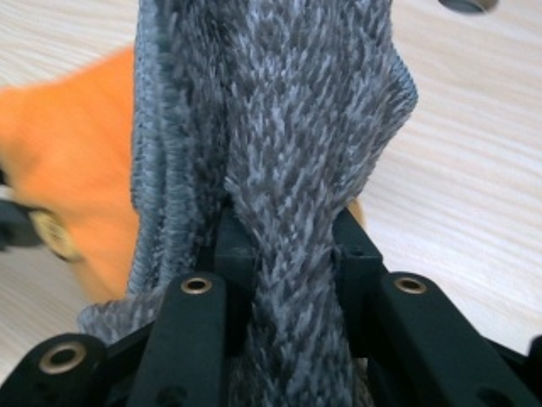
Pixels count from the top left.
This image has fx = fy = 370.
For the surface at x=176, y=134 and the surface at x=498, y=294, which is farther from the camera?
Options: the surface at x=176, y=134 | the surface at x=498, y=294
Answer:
the surface at x=498, y=294
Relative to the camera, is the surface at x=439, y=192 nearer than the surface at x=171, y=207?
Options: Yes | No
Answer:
No
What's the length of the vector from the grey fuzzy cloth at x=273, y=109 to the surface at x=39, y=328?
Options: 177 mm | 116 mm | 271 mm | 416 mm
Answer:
177 mm
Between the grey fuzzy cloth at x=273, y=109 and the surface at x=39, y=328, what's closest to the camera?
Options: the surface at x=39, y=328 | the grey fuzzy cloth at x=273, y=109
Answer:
the grey fuzzy cloth at x=273, y=109
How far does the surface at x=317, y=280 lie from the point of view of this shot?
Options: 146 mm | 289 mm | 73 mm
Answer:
73 mm
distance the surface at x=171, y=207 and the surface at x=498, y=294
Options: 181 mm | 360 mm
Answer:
181 mm
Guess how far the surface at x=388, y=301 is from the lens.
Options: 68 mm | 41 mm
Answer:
68 mm
